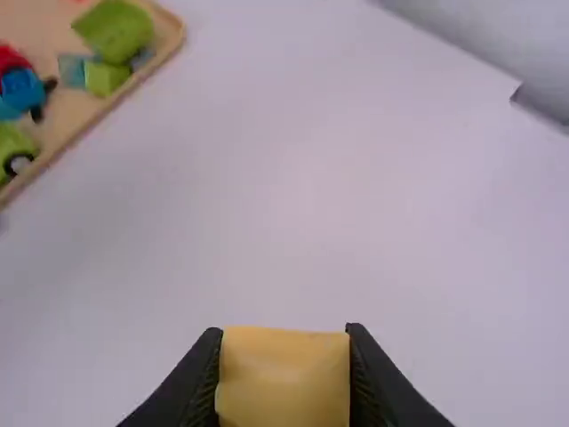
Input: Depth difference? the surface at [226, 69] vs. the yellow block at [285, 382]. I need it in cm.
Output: about 30.8 centimetres
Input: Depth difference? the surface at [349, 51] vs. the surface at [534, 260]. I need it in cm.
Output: about 9.7 centimetres
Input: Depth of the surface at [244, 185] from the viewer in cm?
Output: about 33.7 centimetres
